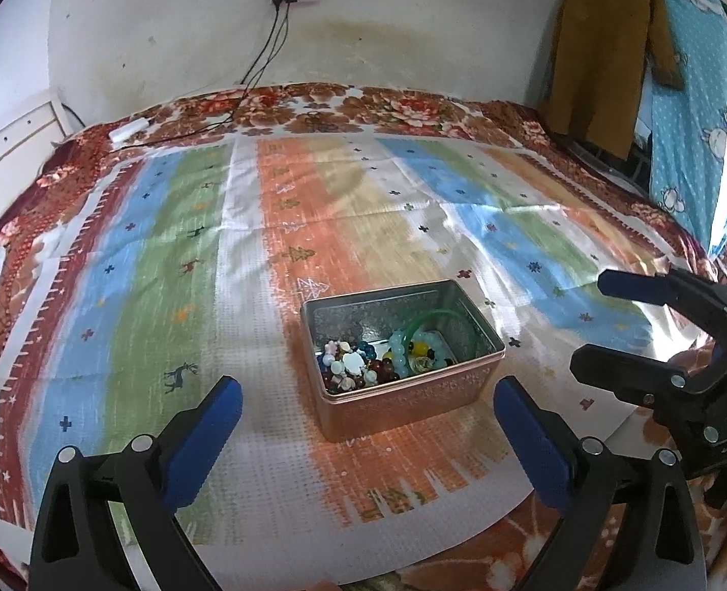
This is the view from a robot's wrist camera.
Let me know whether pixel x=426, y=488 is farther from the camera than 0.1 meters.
Yes
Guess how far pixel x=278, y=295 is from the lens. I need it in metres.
0.327
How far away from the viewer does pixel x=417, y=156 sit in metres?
0.692
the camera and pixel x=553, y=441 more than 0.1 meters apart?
No
